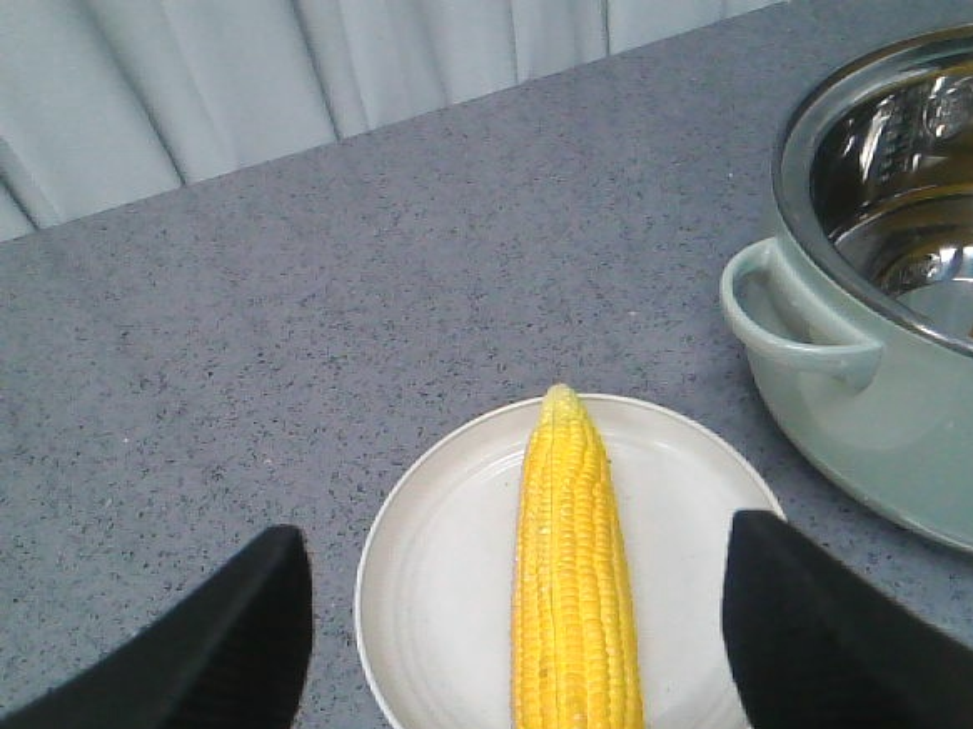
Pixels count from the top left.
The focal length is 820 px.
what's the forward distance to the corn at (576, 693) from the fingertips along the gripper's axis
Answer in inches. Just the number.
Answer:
5.6
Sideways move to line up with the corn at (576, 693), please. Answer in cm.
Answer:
right 2.5
